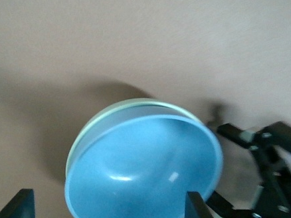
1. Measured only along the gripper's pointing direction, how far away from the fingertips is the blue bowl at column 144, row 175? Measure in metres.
0.108 metres forward.
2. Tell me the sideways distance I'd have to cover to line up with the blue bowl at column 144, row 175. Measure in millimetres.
29 millimetres right, approximately.
